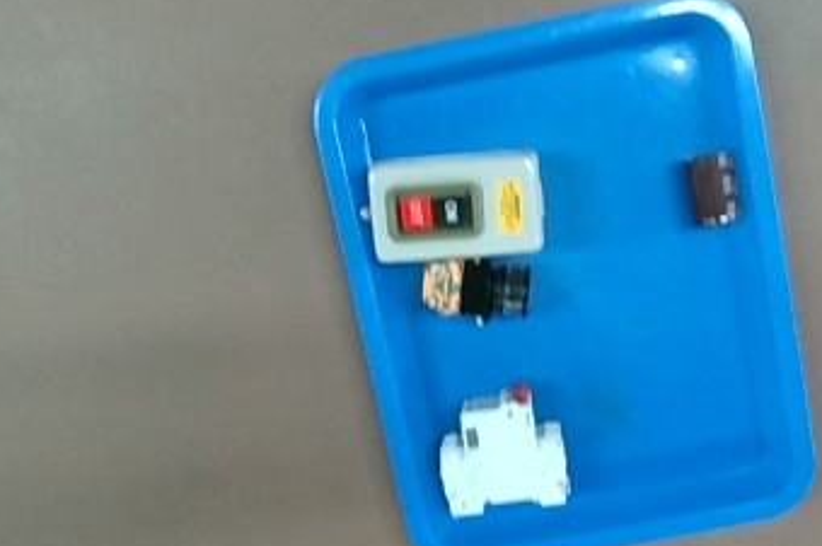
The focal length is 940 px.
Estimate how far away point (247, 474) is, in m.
0.630
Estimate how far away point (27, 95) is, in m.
0.587
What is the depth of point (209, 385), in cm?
61.9
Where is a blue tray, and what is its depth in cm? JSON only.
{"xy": [656, 346], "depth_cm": 61.2}
